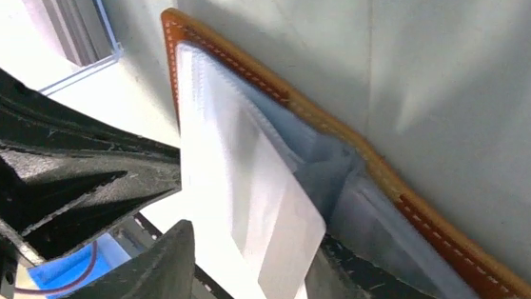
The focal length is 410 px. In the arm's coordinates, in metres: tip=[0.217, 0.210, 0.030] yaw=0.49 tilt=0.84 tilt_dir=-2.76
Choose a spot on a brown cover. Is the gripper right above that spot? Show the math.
Brown cover: pixel (494, 282)
Where the gripper would land: (250, 225)
Offset right in the picture ≈ 0.071 m
Offset up in the picture ≈ 0.028 m (measured in the arm's xy plane; from this camera angle, the point appears below the landing spot)
Picture right, in the arm's axes = (cos(yaw), sin(yaw)) = (cos(0.49), sin(0.49)) = (0.882, 0.471)
Picture up, in the arm's axes = (-sin(yaw), cos(yaw)) = (-0.471, 0.882)
Move = offset right × picture right + offset up × picture up = 0.071 × (0.882, 0.471) + 0.028 × (-0.471, 0.882) = (0.049, 0.058) m
New position = tip + move = (0.217, 0.210) + (0.049, 0.058) = (0.266, 0.268) m
Distance to move = √(0.049² + 0.058²) = 0.076 m
Lined up (within 0.02 m)? 0.076 ≥ 0.02, so no
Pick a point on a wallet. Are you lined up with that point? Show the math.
Wallet: pixel (382, 220)
Where the gripper would land: (250, 225)
Offset right in the picture ≈ 0.041 m
Offset up in the picture ≈ 0.032 m
Picture right, in the arm's axes = (cos(yaw), sin(yaw)) = (cos(0.49), sin(0.49)) = (0.882, 0.471)
Picture up, in the arm's axes = (-sin(yaw), cos(yaw)) = (-0.471, 0.882)
Move = offset right × picture right + offset up × picture up = 0.041 × (0.882, 0.471) + 0.032 × (-0.471, 0.882) = (0.021, 0.048) m
New position = tip + move = (0.217, 0.210) + (0.021, 0.048) = (0.238, 0.258) m
Distance to move = √(0.021² + 0.048²) = 0.052 m
Lined up (within 0.02 m)? 0.052 ≥ 0.02, so no
